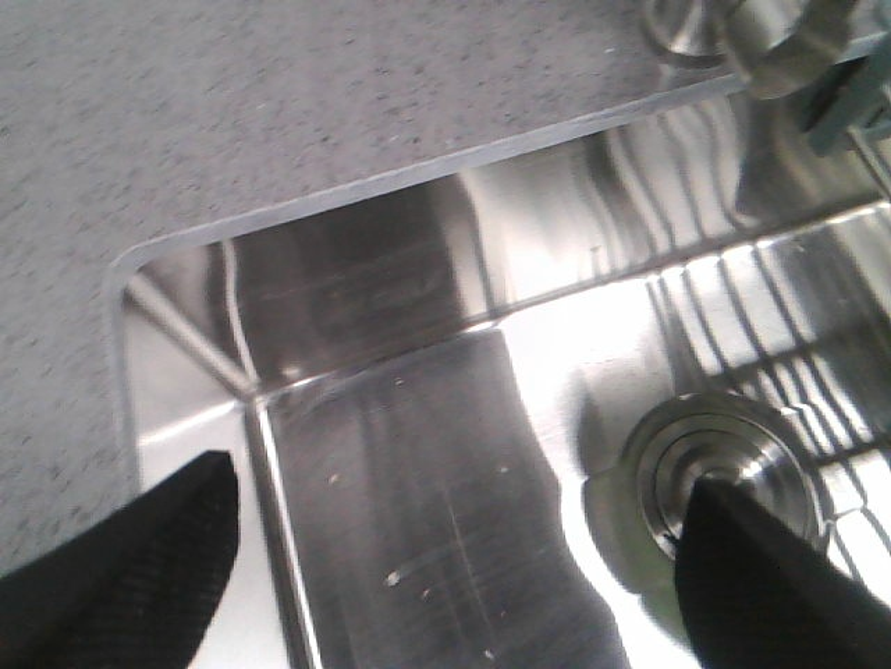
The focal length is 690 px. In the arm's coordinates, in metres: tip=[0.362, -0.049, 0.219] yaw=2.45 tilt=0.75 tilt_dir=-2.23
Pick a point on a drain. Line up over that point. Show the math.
Drain: at (728, 438)
Going straight down, the gripper lands at: (429, 545)
Offset right in the picture ≈ 0.212 m
Offset up in the picture ≈ 0.075 m
Picture right, in the arm's axes = (cos(yaw), sin(yaw)) = (cos(2.45), sin(2.45)) = (-0.770, 0.638)
Picture up, in the arm's axes = (-sin(yaw), cos(yaw)) = (-0.638, -0.770)
Move = offset right · picture right + offset up · picture up = 0.212 · (-0.770, 0.638) + 0.075 · (-0.638, -0.770) = (-0.211, 0.078) m
New position = tip + move = (0.362, -0.049) + (-0.211, 0.078) = (0.151, 0.029) m
Length of the move = √((-0.211)² + 0.078²) = 0.225 m
Already lined up (within 0.02 m)? 0.225 ≥ 0.02, so no
